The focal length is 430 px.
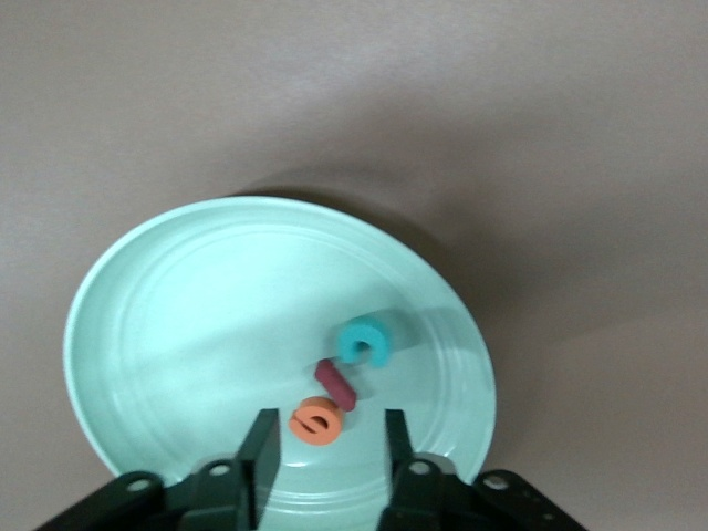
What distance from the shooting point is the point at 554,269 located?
18.5 centimetres

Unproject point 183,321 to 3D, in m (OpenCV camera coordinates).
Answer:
(-0.084, 0.024, 0.205)

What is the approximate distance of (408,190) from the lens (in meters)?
0.178

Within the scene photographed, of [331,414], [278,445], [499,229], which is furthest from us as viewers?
[331,414]

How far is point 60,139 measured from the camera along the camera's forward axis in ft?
0.601

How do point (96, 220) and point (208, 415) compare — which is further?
point (208, 415)

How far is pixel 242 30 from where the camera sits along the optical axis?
0.531 ft

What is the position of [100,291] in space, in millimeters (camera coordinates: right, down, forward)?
(-112, 9, 185)

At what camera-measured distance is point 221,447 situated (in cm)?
22.8

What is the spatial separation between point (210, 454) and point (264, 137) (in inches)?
6.58

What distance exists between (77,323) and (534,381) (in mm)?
211

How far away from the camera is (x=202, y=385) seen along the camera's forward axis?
0.217 m

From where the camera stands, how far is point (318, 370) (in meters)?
0.201

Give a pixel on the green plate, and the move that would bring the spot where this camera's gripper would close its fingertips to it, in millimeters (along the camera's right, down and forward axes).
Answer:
[167,331], offset (-82, -33, 43)

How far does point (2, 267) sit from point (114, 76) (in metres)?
0.114

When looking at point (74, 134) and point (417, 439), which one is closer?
point (74, 134)

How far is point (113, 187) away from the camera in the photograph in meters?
0.189

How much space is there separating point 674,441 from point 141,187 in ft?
0.921
